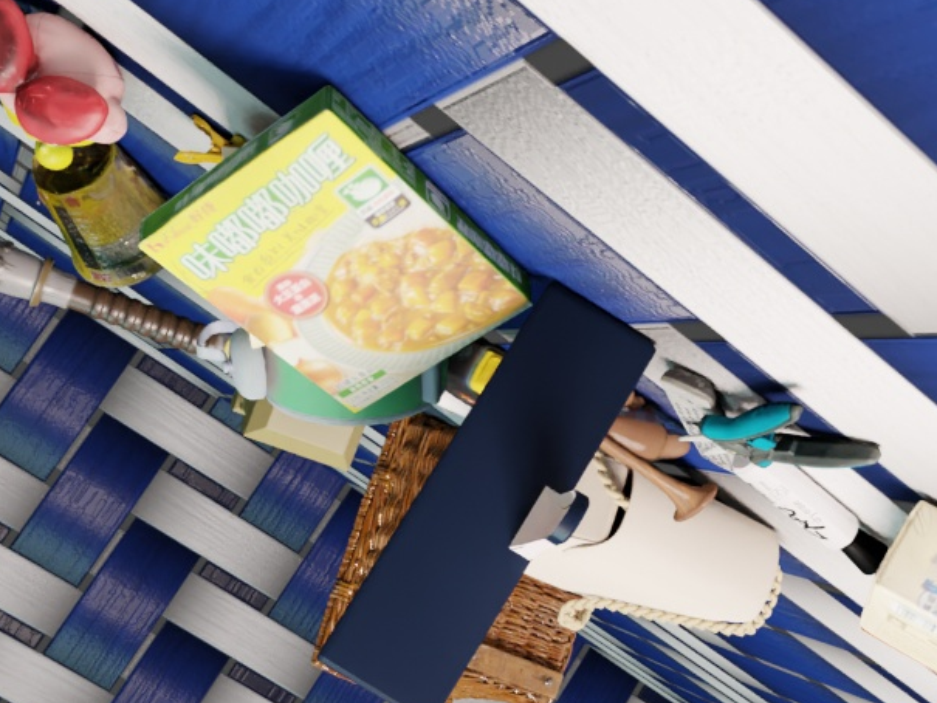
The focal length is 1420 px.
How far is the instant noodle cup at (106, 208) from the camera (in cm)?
114.3
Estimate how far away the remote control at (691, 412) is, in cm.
82.7
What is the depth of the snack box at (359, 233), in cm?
75.4
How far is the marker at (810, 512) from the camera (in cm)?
83.7
